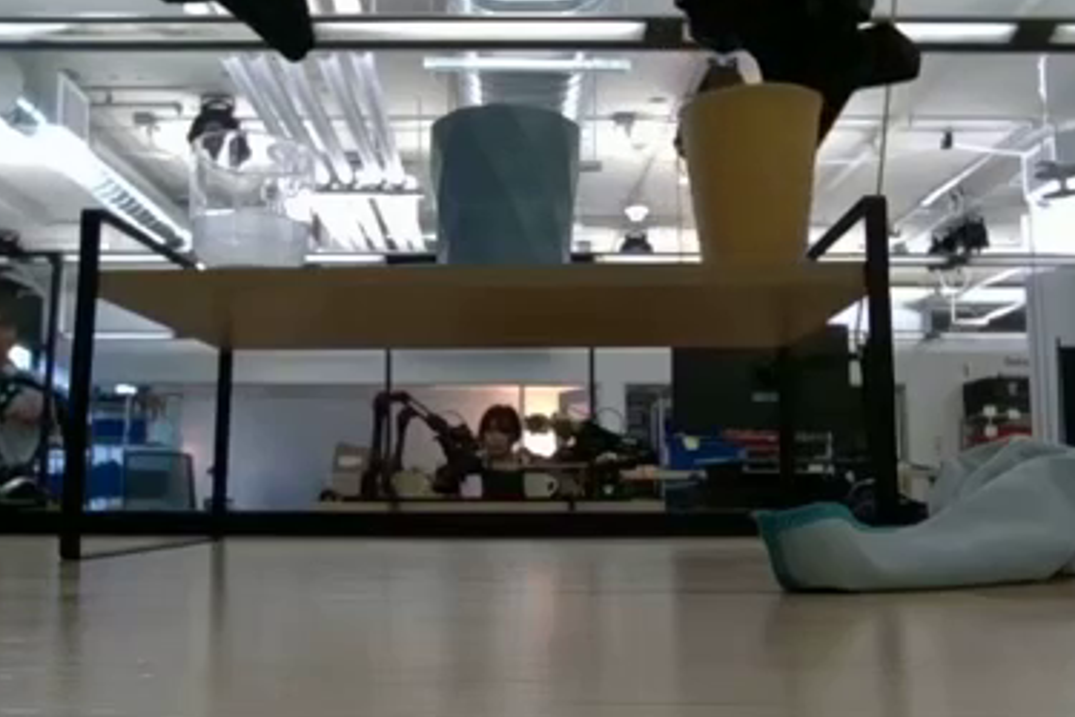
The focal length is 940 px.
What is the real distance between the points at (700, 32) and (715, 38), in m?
0.014
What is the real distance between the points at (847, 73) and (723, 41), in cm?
9.3
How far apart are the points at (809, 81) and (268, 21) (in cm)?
32.3
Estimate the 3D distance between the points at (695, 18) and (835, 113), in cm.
11.1
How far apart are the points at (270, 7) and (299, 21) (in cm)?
1.8
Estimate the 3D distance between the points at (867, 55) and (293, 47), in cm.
34.4
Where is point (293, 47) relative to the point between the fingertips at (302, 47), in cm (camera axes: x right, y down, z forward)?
-0.6, -0.1, 0.4
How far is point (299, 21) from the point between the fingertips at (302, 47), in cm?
1.8
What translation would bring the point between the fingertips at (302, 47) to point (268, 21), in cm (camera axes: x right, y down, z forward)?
-2.0, -1.5, -0.3
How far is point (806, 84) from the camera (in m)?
0.535
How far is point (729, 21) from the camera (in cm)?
59.3
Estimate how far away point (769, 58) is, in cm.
55.0
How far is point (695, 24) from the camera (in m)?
0.594
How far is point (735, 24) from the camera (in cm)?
59.7
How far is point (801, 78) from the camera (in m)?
0.537
